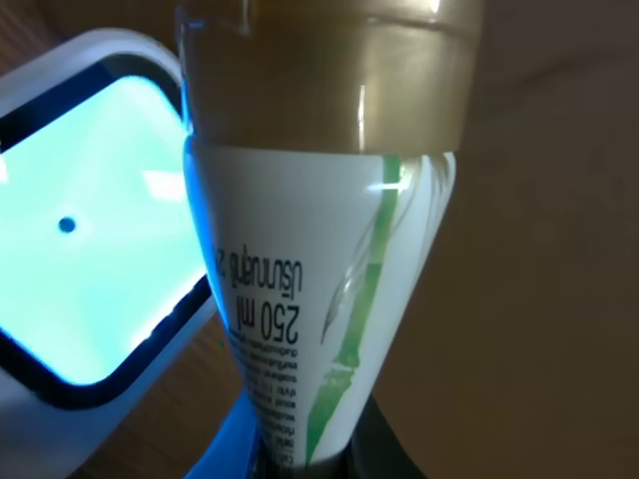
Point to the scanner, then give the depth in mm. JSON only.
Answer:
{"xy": [41, 261], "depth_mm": 106}

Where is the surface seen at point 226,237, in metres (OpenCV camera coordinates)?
(-0.013, 0.000, 0.058)

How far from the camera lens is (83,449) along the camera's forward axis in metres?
0.113

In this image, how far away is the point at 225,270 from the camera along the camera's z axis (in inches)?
2.34

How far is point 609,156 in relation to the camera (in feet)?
0.592

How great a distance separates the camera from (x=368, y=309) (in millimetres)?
60

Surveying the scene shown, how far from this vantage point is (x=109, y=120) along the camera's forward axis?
0.385 ft

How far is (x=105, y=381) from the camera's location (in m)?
0.116

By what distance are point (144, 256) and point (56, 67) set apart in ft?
0.179

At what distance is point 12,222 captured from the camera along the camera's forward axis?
0.102 m

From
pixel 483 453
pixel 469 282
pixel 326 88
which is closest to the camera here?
pixel 326 88

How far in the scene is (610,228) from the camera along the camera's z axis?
20.1 centimetres

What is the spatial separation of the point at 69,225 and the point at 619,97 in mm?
194

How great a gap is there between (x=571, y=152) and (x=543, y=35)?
51mm

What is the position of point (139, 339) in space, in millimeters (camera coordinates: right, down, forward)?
(-52, 29, 123)

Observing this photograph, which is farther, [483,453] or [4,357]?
[483,453]

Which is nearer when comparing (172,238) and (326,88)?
(326,88)

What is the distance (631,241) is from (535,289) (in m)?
0.051
